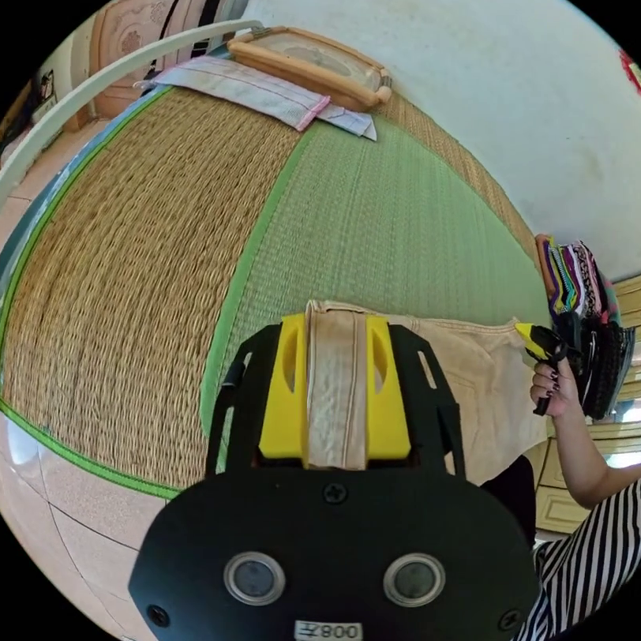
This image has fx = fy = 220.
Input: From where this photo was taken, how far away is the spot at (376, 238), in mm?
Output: about 317 millimetres
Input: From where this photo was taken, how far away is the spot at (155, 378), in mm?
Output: about 173 millimetres
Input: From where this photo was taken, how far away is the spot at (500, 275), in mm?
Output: about 493 millimetres
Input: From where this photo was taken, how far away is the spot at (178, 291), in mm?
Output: about 198 millimetres
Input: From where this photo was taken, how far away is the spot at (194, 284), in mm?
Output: about 206 millimetres
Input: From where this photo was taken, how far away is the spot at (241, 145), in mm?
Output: about 257 millimetres
